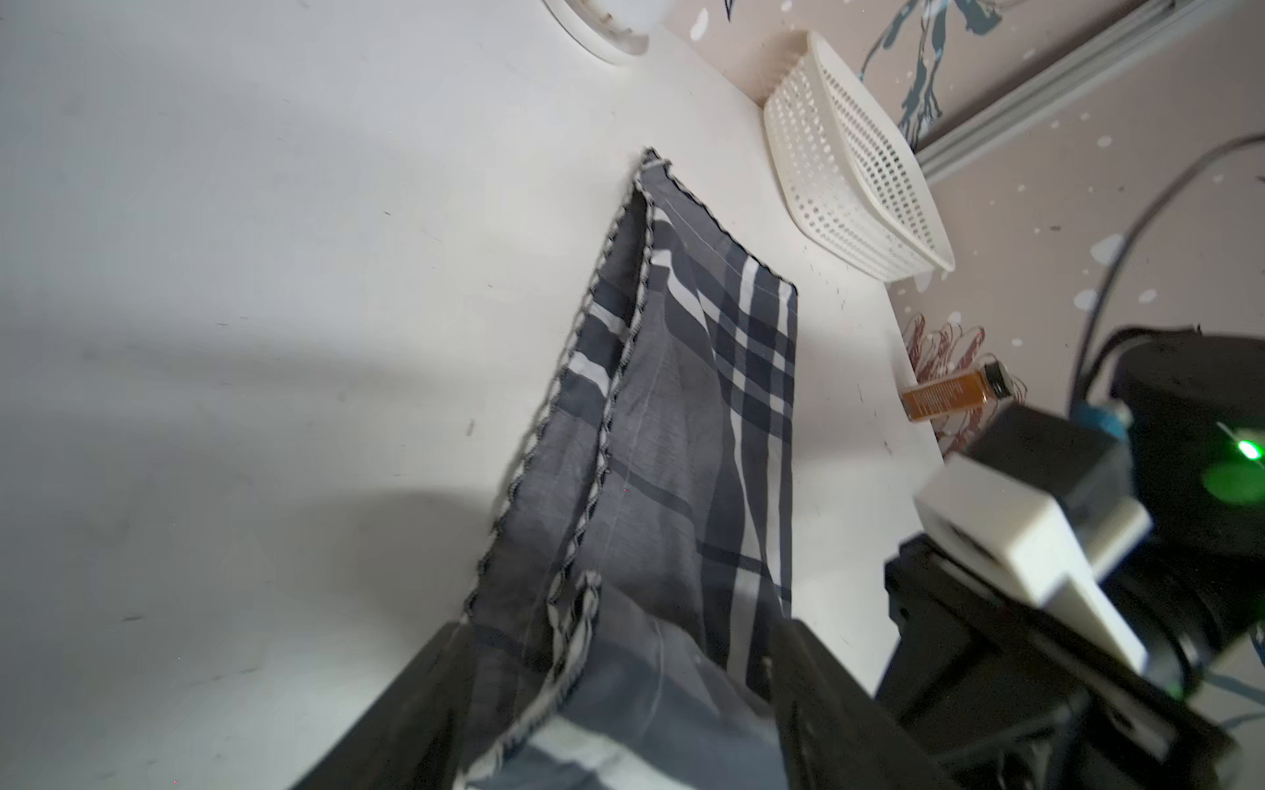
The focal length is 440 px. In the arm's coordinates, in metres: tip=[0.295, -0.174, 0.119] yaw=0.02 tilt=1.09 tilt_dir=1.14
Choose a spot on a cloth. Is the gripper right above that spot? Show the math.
Cloth: at (634, 569)
Going straight down, the gripper lands at: (447, 630)
Gap right in the picture ≈ 0.087 m
Gap up in the picture ≈ 0.025 m
Picture right, in the arm's axes = (cos(yaw), sin(yaw)) = (cos(0.02), sin(0.02)) = (1.000, 0.020)
Picture up, in the arm's axes = (-sin(yaw), cos(yaw)) = (-0.020, 1.000)
Move = gap right × picture right + gap up × picture up = 0.087 × (1.000, 0.020) + 0.025 × (-0.020, 1.000) = (0.086, 0.027) m
Goal = tip + move = (0.295, -0.174) + (0.086, 0.027) = (0.381, -0.147) m
Length of the move = √(0.086² + 0.027²) = 0.090 m
Lined up (within 0.02 m)? 0.090 ≥ 0.02, so no
